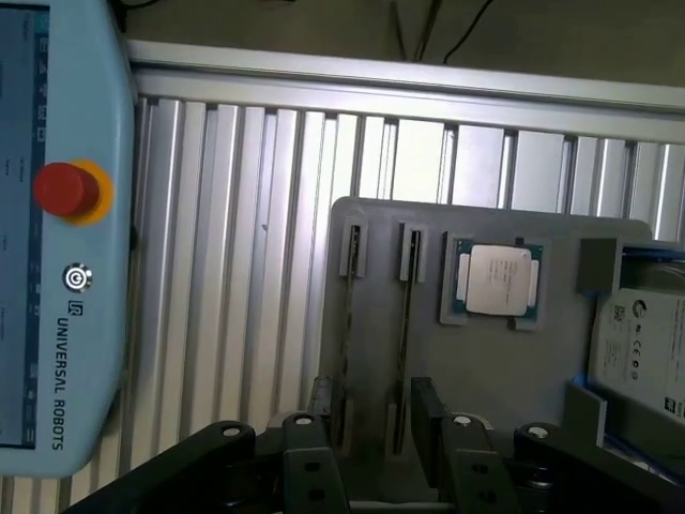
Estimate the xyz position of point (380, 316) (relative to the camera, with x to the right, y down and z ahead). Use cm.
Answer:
(2.5, 3.5, 27.3)

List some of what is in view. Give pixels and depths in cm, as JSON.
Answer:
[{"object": "ram", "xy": [404, 322], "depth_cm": 27.1}, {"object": "holder", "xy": [374, 226], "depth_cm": 27.2}, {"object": "red button", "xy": [67, 189], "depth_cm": 22.3}, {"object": "square silver chip", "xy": [498, 281], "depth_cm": 25.8}, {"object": "hard drive", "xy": [642, 343], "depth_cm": 22.1}, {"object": "light blue control tablet", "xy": [65, 354], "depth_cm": 24.7}]

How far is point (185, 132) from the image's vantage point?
28.3 centimetres

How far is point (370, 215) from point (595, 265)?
0.139 metres

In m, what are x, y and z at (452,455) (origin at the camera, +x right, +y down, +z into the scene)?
(0.024, 0.042, 0.091)

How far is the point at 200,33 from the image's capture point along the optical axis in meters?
1.166

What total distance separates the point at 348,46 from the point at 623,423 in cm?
114.9

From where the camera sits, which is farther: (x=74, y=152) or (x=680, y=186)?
(x=680, y=186)

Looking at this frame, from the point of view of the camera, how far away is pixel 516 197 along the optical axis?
0.911 ft

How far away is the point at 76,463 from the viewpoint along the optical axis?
0.251 meters

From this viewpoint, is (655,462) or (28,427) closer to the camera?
(655,462)

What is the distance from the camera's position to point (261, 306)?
28.6cm

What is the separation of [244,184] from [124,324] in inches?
4.56

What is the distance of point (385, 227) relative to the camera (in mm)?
272

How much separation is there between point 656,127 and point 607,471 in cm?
27.8

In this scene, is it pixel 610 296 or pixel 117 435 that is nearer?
pixel 610 296

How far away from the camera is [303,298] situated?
11.21 inches

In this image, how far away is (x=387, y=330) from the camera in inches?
10.75
